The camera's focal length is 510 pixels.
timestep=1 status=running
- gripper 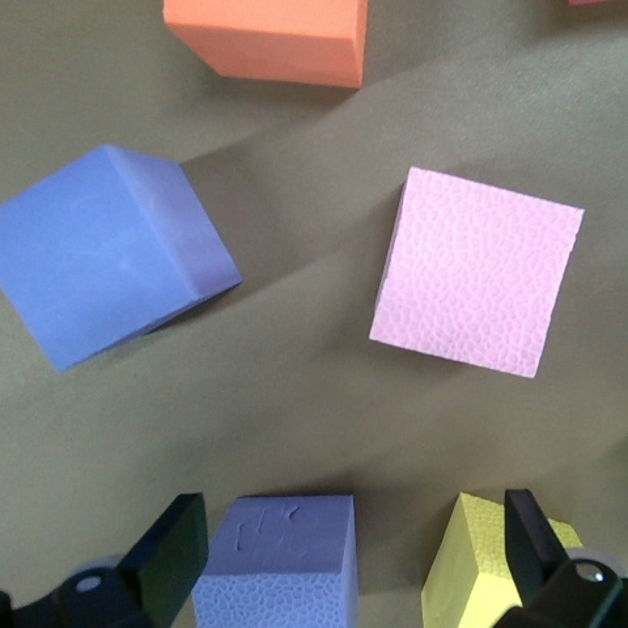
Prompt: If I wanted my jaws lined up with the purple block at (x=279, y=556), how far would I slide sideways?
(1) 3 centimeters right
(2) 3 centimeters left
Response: (2) 3 centimeters left

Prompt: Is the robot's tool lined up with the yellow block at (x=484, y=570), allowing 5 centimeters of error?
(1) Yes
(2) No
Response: (2) No

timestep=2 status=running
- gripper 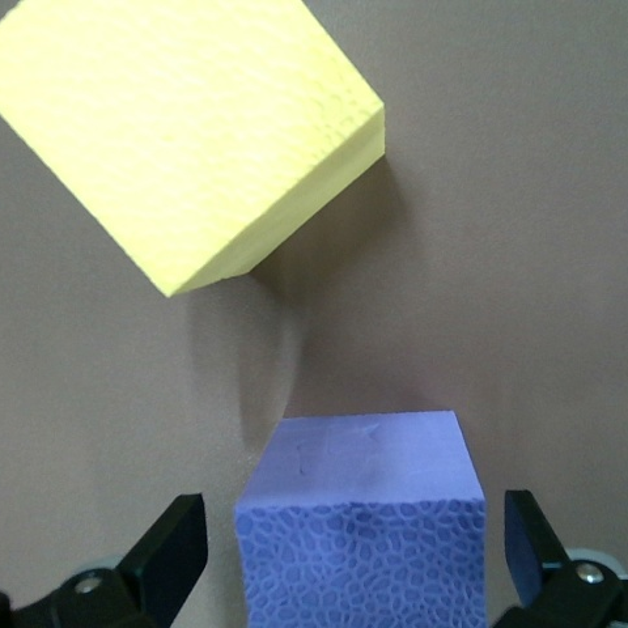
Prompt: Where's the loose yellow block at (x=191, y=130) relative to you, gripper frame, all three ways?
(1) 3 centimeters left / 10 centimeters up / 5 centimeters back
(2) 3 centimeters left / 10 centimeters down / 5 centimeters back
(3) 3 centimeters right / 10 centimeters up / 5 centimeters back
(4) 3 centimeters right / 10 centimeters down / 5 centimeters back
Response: (1) 3 centimeters left / 10 centimeters up / 5 centimeters back

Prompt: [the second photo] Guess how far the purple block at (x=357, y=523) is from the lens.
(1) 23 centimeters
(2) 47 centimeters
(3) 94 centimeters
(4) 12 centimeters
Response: (4) 12 centimeters

